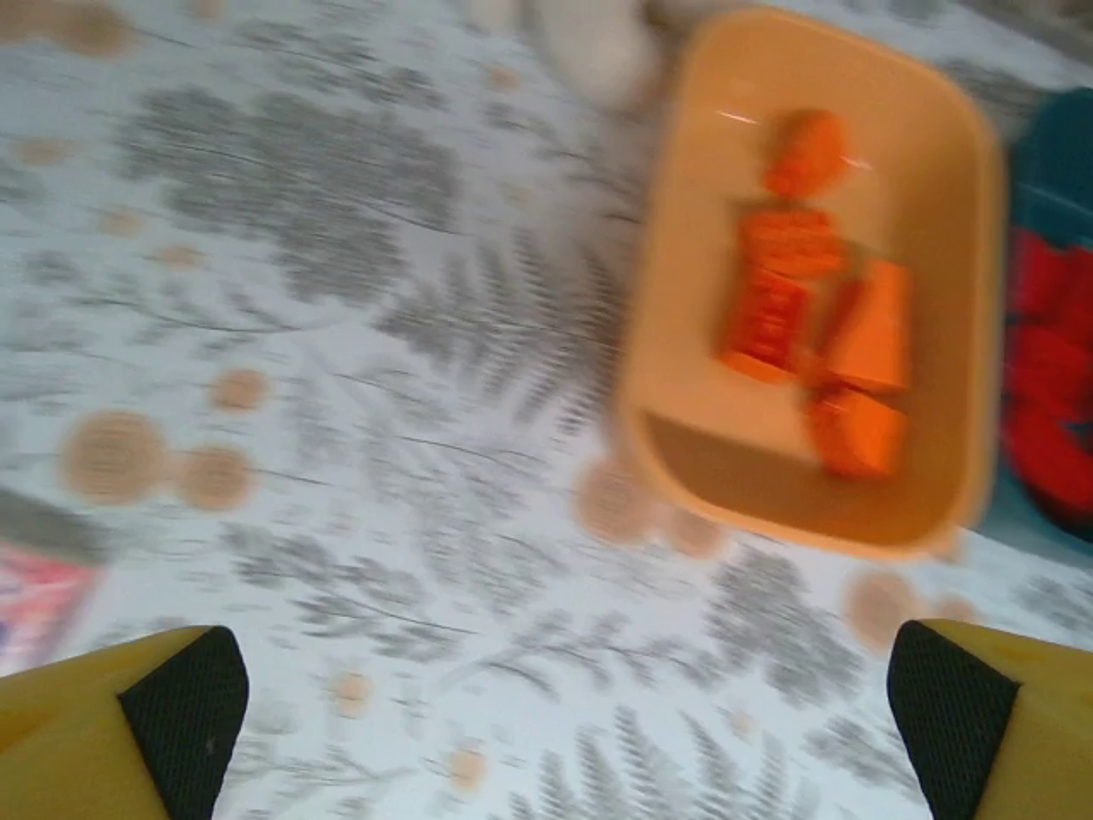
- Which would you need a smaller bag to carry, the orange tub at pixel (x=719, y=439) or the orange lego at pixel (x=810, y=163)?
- the orange lego
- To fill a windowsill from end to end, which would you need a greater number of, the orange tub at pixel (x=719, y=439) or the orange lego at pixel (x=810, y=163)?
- the orange lego
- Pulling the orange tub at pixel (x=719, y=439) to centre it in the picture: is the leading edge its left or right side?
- left
